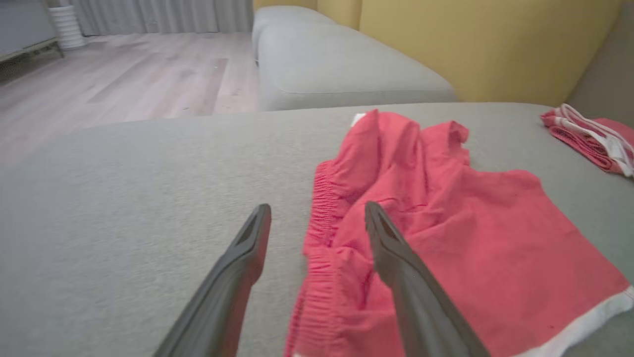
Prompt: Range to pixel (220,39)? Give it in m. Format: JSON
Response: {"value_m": 2.709}

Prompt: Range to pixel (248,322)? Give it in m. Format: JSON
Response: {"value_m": 0.164}

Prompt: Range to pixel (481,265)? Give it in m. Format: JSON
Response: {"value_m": 0.196}

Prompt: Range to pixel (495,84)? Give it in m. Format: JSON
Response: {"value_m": 0.653}

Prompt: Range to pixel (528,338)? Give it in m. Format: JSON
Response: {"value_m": 0.158}

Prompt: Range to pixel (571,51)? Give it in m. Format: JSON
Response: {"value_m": 0.590}

